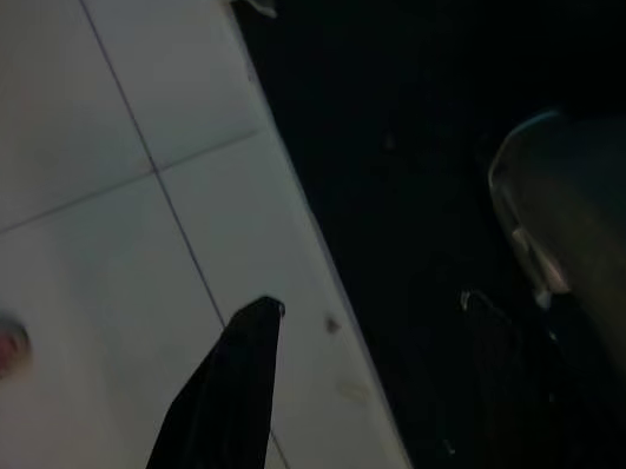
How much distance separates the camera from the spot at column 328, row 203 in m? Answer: 0.631 m
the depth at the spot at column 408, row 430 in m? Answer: 0.739 m
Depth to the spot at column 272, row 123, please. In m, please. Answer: 0.588 m
